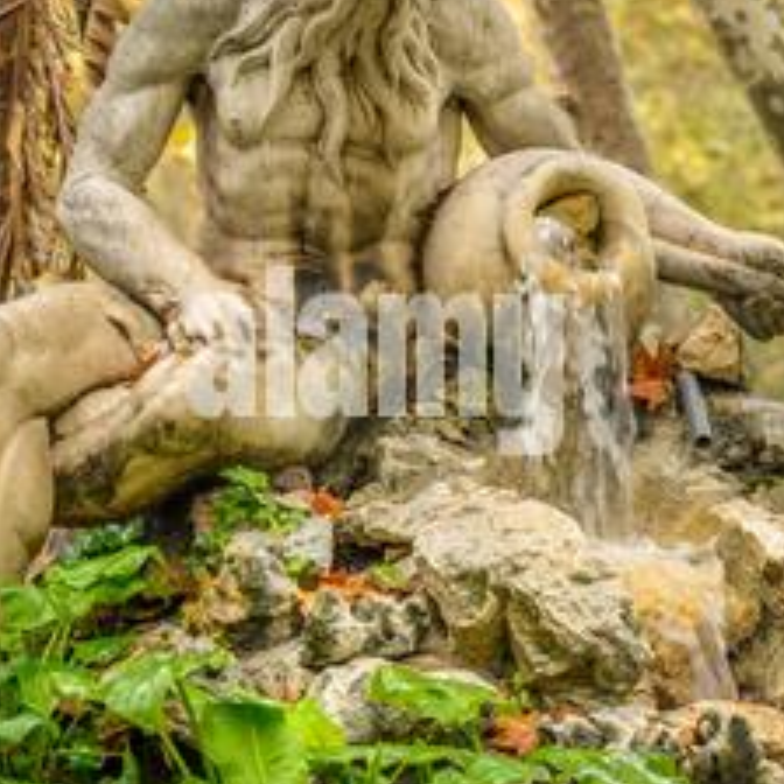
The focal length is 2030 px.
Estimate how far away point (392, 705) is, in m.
4.164
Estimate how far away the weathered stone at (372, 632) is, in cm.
444.1
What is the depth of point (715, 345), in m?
5.375
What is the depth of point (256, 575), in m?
4.523
